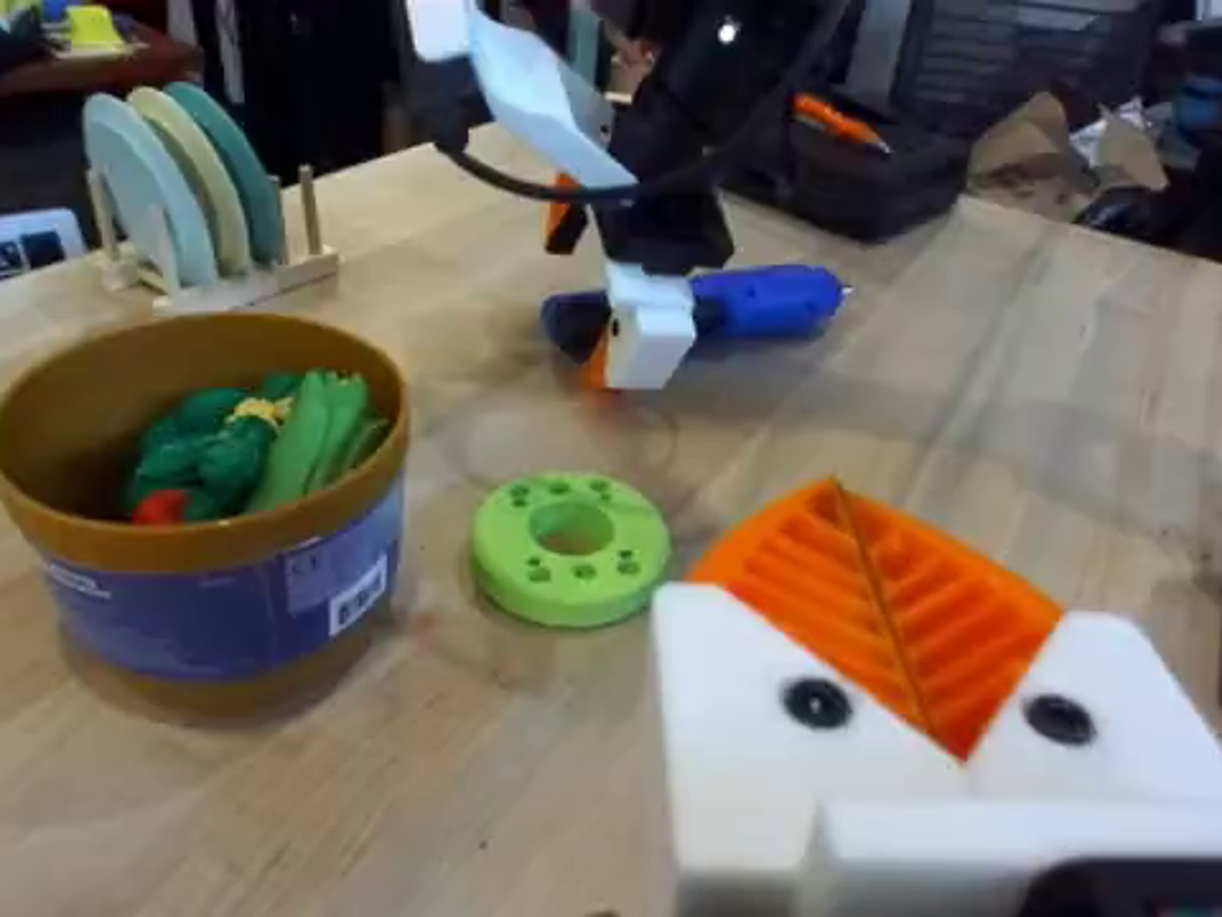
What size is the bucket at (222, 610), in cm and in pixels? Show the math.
Real size ≈ 15.6 cm
Edge pixels: (197, 317), (197, 711)
Size in the image = 711 - 317 = 394 px
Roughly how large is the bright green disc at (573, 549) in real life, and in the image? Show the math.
Real size ≈ 8.6 cm
Edge pixels: (471, 541), (669, 558)
Size in the image = √((669 - 471)² + (558 - 541)²) = 199 px
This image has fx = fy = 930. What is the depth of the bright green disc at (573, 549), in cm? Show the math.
Distance from the camera = focal length × real size / size in the image = 930 × 8.6 / 199 = 40.2 cm
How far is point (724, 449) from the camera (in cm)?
51.3
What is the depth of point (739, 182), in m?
0.840
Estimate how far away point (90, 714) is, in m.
0.334
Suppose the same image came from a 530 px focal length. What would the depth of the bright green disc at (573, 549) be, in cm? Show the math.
Distance from the camera = focal length × real size / size in the image = 530 × 8.6 / 199 = 22.9 cm
